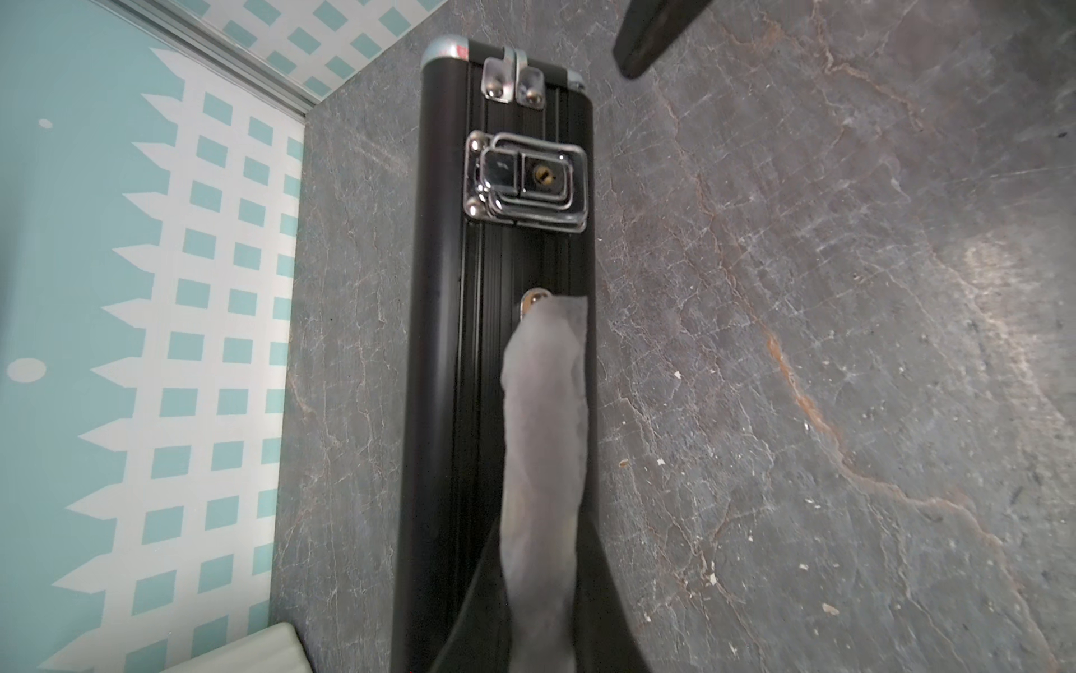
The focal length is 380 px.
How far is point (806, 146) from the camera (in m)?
0.23
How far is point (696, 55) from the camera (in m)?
0.27
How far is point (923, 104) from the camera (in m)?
0.20
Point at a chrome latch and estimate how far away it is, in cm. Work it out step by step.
Position in the image: (524, 176)
Edges: (465, 172), (587, 189)
Apparent span = √((587 - 465)² + (189 - 172)²) = 123 px
Real span ≈ 4.2 cm
Distance = focal length × real span / apparent span = 380 × 4.2 / 123 = 13.0 cm
